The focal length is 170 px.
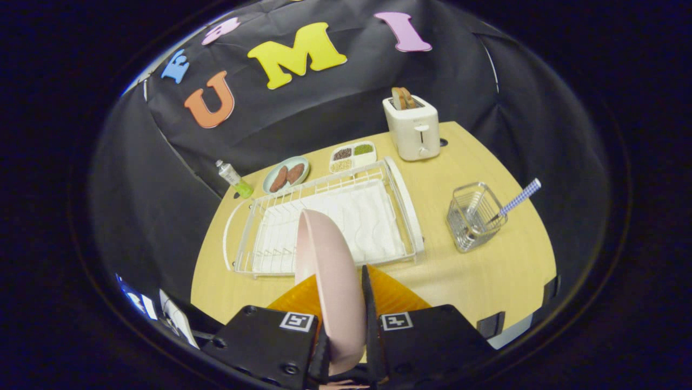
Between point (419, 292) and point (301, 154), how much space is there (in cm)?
79.0

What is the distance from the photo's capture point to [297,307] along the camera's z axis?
78 mm

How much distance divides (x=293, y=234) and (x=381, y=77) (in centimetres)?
72.4

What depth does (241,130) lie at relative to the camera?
64.4 cm

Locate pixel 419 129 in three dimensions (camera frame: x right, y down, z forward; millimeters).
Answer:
(174, -202, 385)

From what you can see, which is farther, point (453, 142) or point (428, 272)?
point (453, 142)

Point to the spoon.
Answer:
(516, 201)

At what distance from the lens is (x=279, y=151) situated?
76.9cm

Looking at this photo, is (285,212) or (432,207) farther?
(285,212)

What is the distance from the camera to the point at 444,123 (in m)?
0.598

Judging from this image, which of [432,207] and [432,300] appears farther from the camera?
[432,207]

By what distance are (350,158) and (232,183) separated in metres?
0.471

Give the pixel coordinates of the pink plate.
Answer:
[324,260]

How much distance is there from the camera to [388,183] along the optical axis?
1.422 feet

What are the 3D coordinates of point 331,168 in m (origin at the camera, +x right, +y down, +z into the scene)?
(-0.067, -0.118, 0.591)

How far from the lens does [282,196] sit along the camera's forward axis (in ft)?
1.775

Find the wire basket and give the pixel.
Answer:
[473,216]

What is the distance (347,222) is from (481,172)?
0.389 m

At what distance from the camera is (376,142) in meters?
0.641

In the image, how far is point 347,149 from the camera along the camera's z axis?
648 millimetres

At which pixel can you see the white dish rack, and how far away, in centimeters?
[364, 220], 38.0 centimeters
